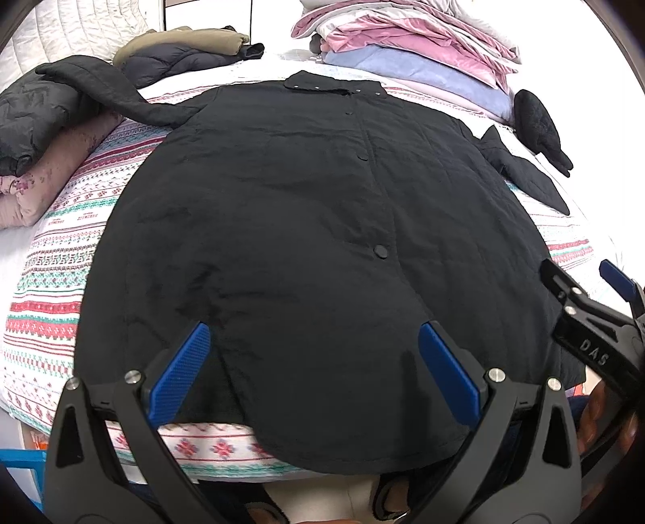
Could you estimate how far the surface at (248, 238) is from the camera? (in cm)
~20.8 cm
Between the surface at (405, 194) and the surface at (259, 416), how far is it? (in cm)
~27.9 cm
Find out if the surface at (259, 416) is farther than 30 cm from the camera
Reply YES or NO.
NO
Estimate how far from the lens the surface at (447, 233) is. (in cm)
~25.7 cm
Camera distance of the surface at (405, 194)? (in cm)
~28.5 cm
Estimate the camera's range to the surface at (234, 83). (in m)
~0.511 m
